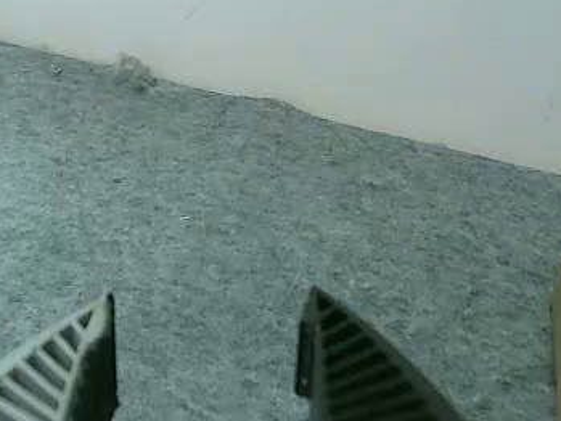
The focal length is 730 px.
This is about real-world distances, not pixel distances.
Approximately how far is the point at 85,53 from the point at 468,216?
305mm

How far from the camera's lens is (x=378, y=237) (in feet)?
1.485

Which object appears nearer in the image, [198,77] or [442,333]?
[442,333]

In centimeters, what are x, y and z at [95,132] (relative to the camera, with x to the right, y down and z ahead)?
(-12.0, -5.1, 46.3)

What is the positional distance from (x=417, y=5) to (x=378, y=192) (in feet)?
0.421

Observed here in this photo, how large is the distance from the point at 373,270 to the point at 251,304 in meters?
0.081

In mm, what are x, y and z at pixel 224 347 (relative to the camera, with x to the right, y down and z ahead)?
(-28, 68, 362)

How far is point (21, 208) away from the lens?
0.399 m

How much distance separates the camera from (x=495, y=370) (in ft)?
1.293

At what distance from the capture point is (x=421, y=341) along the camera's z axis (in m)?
0.398

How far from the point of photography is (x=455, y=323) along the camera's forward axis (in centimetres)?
41.2

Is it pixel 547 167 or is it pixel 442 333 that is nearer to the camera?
pixel 442 333

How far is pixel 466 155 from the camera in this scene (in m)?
0.540

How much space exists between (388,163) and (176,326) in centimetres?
21.3

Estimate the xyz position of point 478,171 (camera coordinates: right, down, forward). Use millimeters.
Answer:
(135, -28, 528)

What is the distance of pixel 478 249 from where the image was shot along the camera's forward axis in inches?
18.25

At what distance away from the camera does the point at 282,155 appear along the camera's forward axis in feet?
1.603

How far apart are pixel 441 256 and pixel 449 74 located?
14.9 centimetres

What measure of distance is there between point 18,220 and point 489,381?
0.853 feet

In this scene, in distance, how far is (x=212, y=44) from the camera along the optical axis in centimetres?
53.8
